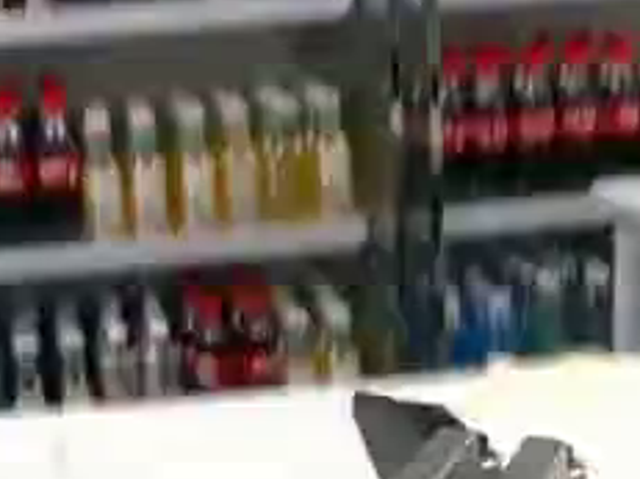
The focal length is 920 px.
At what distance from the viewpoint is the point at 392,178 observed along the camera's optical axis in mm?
1392

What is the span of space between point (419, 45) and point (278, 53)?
17.06 inches

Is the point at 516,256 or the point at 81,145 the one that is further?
the point at 516,256

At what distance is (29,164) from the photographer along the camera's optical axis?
1.337 metres

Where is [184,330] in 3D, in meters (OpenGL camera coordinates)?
(-0.219, -0.145, -1.457)

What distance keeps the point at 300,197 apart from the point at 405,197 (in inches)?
6.54

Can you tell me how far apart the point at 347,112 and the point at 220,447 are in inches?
36.51

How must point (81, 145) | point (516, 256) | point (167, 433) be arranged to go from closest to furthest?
point (167, 433)
point (81, 145)
point (516, 256)

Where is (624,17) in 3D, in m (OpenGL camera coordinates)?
(0.547, 0.414, -1.834)

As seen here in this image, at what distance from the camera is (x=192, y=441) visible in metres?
0.615

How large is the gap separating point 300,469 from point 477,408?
15.0 centimetres

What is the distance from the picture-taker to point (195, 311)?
146.2 cm

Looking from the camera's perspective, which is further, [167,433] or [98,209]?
[98,209]

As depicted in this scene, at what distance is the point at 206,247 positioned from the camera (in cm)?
139.8

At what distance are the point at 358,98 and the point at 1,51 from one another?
628 mm

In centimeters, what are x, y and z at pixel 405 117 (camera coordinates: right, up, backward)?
(11.5, 17.5, -136.0)

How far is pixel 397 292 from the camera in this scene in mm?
1430

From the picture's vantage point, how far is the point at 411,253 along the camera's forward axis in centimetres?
141.2

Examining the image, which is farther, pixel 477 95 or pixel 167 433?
pixel 477 95

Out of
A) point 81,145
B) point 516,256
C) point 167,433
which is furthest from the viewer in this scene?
point 516,256

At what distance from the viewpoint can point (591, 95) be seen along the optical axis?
155.4 cm

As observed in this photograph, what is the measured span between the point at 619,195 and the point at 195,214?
23.08 inches

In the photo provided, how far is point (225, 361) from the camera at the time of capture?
1.461 m
